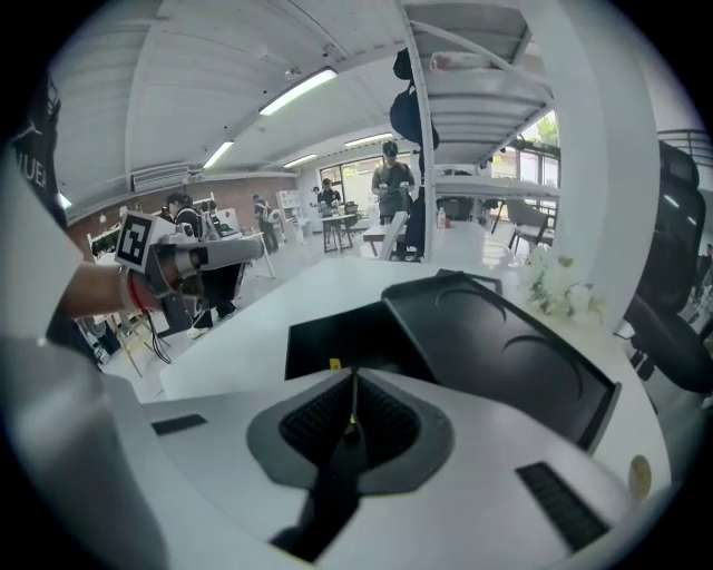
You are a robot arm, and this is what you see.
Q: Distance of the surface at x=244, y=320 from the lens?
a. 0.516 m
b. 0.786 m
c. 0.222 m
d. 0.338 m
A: d. 0.338 m
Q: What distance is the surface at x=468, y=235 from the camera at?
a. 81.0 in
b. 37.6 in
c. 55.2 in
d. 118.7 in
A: c. 55.2 in
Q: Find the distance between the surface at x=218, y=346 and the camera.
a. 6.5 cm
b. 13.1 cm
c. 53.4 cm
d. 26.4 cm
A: d. 26.4 cm
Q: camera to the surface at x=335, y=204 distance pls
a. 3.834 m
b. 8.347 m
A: a. 3.834 m
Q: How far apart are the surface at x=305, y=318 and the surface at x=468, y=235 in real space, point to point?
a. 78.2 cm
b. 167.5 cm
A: b. 167.5 cm
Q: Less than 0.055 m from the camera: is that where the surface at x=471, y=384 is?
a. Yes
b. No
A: b. No
